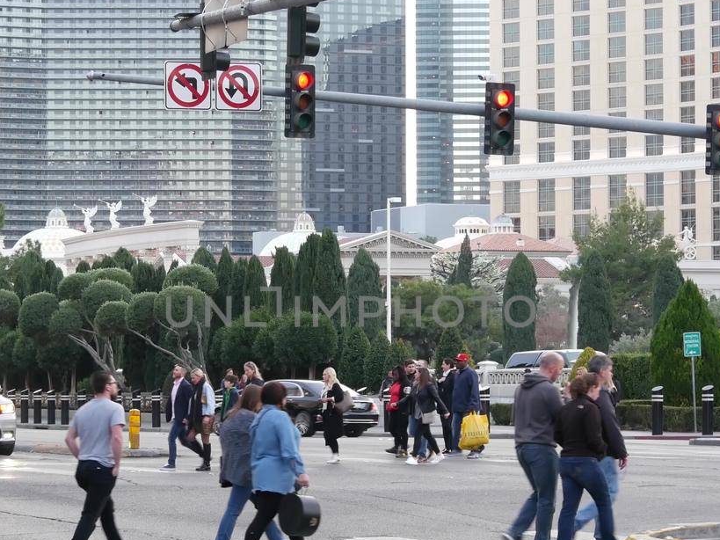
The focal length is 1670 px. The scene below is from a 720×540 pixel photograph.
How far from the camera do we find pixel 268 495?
516 inches

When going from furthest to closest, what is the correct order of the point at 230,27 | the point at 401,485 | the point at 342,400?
the point at 342,400, the point at 401,485, the point at 230,27

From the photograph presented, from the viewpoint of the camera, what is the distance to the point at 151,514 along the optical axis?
18171 mm

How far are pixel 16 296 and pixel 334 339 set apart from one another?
14.3 meters

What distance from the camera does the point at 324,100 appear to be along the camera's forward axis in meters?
23.1

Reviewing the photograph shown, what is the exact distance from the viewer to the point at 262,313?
60.5m

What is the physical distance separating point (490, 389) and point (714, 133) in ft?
97.2

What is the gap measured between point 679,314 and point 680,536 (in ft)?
97.8

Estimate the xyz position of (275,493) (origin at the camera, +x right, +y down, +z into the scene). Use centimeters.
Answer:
(-66, 176, 1308)

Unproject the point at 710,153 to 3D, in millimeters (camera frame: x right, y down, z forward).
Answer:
(5187, -1722, 24686)

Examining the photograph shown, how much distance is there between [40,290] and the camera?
2688 inches

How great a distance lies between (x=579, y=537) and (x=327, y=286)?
4862cm

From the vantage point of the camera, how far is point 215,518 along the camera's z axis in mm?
17825

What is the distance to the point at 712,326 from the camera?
42.8 m

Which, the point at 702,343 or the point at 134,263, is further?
the point at 134,263

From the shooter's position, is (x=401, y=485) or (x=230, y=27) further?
(x=401, y=485)

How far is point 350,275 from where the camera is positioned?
252 ft

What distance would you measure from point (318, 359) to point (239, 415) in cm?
4535

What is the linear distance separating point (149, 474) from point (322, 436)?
17.0m

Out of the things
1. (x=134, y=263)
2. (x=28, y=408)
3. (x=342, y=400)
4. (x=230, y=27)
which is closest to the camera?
(x=230, y=27)

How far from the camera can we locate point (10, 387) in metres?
70.4

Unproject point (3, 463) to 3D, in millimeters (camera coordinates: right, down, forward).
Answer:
(-5947, 3215, 27734)

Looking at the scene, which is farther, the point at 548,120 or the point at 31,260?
the point at 31,260
